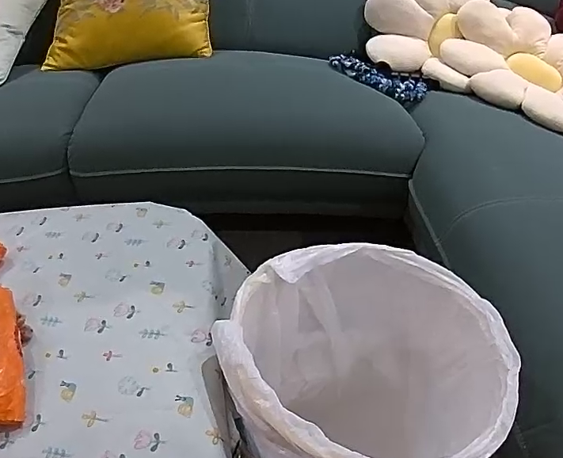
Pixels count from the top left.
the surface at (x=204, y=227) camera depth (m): 0.548
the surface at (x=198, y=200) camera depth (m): 0.972
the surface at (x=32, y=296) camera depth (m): 0.430
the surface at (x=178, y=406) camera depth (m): 0.347
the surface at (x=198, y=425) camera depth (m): 0.335
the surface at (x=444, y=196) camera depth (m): 0.852
